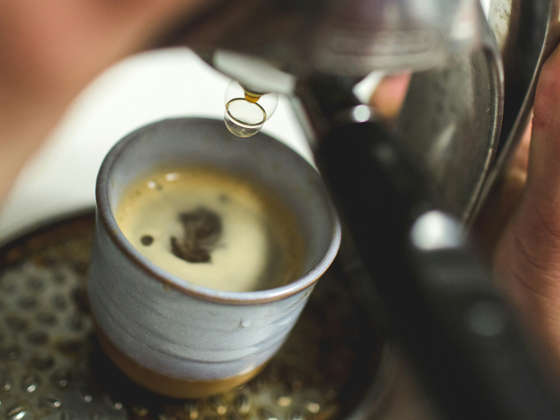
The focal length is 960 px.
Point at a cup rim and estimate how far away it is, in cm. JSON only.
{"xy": [180, 281], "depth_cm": 27.3}
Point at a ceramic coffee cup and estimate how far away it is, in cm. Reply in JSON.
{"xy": [178, 307], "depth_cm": 27.8}
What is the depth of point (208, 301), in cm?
27.3
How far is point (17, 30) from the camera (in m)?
0.196
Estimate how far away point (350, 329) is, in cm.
35.5
